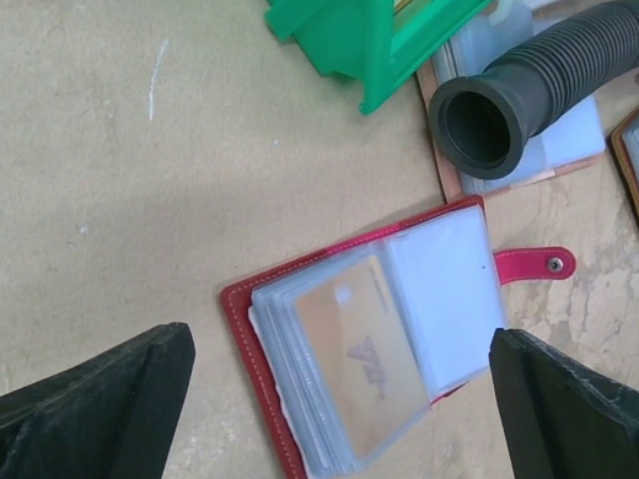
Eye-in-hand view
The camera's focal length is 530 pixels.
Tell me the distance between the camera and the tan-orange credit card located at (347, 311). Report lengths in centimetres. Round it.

~25 centimetres

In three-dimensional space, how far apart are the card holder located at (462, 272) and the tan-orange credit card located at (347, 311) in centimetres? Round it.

~7 centimetres

